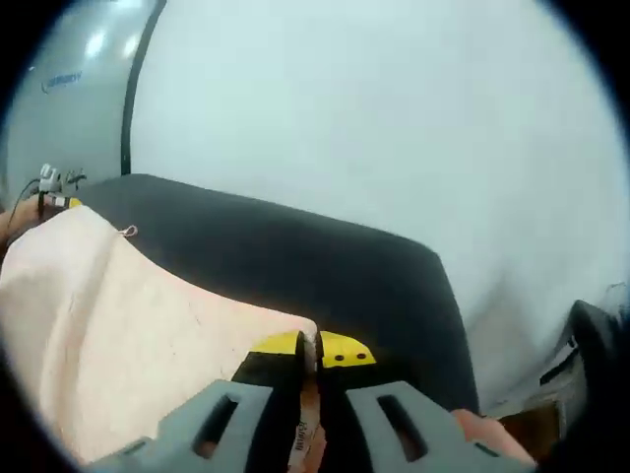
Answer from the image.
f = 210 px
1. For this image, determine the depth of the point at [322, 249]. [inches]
The depth is 11.7 inches.
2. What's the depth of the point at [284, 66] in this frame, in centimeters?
The point at [284, 66] sits about 33.9 centimeters away.
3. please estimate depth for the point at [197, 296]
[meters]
Approximately 0.156 meters.
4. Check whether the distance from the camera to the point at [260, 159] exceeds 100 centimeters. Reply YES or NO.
NO
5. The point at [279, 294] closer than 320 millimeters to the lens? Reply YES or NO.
YES
